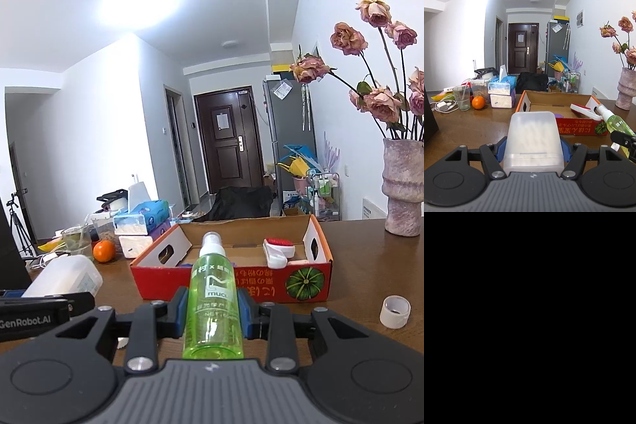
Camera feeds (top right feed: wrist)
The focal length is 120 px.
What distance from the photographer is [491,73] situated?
1.858 ft

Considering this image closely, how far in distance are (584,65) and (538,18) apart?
331.3 centimetres

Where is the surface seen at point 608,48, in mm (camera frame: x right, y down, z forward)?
(893, -669, 1073)

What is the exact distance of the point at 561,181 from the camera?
5.3 centimetres

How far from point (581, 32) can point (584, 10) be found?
463 mm

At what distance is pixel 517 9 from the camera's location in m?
3.430

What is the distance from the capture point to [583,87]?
1.898m

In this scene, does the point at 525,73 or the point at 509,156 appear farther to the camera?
the point at 525,73

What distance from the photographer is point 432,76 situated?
2.677 m

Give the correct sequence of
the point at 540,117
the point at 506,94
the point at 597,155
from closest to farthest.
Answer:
the point at 597,155 → the point at 540,117 → the point at 506,94

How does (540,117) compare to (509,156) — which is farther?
(540,117)

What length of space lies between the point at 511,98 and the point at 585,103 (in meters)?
0.358

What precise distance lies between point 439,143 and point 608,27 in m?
0.768

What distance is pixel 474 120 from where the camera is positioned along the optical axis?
45.4 cm

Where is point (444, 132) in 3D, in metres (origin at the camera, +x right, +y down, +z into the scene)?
(-0.323, 0.096, 0.367)

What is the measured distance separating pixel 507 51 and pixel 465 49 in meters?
2.281

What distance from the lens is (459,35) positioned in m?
2.219

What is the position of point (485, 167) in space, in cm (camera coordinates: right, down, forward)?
(-2.8, 3.8, 6.6)

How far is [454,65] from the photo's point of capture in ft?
8.364

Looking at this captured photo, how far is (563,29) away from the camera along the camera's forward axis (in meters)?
2.533

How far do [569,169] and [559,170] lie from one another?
0.024 meters

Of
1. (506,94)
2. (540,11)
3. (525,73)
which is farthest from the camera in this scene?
(540,11)

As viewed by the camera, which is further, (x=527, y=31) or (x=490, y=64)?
(x=527, y=31)
